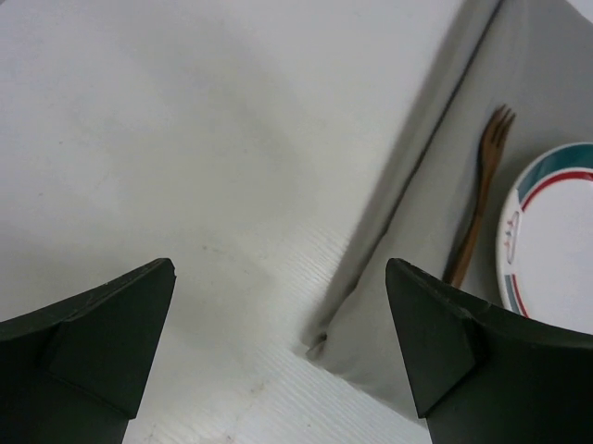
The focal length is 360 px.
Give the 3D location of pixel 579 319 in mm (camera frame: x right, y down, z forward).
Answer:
(218, 72, 279)

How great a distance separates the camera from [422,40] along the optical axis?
295 mm

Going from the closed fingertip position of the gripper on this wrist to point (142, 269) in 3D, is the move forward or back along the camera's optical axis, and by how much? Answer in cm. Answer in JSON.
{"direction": "back", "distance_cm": 2.3}

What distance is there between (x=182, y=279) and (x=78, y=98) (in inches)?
5.23

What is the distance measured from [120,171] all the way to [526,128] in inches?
11.94

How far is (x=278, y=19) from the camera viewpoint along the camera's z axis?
10.54 inches

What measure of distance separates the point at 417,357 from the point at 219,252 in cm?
15.1

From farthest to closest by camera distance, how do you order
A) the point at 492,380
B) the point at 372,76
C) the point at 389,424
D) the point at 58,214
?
the point at 372,76 → the point at 389,424 → the point at 58,214 → the point at 492,380

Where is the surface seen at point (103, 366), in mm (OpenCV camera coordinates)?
(-51, 36, 93)

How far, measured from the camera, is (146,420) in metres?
0.21

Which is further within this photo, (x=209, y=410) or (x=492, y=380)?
(x=209, y=410)

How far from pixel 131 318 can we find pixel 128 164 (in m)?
0.15

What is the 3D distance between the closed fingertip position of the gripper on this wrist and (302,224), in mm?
102

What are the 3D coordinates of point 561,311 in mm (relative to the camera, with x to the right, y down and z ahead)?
(201, 65, 275)

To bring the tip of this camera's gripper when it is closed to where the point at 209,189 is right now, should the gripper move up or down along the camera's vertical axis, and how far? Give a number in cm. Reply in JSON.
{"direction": "up", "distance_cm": 4.1}

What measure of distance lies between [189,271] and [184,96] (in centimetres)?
11.7

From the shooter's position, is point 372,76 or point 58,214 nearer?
point 58,214

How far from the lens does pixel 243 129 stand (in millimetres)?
249

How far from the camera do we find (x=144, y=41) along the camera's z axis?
242mm

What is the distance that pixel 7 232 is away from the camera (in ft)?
0.68

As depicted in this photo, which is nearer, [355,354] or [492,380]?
[492,380]

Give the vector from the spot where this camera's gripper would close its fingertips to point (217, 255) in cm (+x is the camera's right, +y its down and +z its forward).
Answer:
(-4.7, 0.2, 8.4)

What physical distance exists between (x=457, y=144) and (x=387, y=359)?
161mm

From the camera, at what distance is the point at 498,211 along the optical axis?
273 millimetres

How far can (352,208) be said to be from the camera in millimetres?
259

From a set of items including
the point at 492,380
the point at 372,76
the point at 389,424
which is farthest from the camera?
the point at 372,76

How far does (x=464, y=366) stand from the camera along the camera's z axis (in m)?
0.08
